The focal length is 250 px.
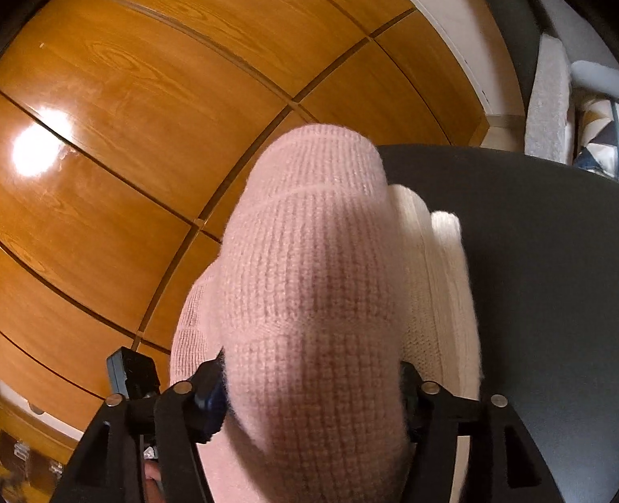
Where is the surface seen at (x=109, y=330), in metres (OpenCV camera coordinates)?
(-0.612, 0.225, 0.546)

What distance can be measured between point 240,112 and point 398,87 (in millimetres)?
623

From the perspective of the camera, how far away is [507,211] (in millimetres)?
198

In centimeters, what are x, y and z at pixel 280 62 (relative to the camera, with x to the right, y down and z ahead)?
(-8.3, -56.8, 57.8)

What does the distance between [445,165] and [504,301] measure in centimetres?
22.0

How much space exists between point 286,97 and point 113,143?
499 mm

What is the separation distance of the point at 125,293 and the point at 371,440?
749 millimetres

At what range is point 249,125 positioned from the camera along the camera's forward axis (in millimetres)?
610

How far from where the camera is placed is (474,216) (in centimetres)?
23.0

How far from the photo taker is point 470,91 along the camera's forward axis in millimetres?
959

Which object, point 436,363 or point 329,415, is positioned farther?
point 436,363

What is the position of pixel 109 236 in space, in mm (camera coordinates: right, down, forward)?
(-536, -53, 506)

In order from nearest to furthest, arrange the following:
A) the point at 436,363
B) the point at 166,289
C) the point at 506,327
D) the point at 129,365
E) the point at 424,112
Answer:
the point at 436,363, the point at 506,327, the point at 129,365, the point at 166,289, the point at 424,112

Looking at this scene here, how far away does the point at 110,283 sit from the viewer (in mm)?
534

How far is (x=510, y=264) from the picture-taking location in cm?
17.3

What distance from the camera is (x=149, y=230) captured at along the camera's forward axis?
0.562 metres

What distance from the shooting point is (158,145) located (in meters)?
0.513

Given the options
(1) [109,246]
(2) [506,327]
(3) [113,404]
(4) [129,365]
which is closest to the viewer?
(3) [113,404]

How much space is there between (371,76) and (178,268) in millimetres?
903

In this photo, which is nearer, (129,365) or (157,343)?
(129,365)

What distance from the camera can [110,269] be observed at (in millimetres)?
527

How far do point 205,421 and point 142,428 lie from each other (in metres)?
0.026
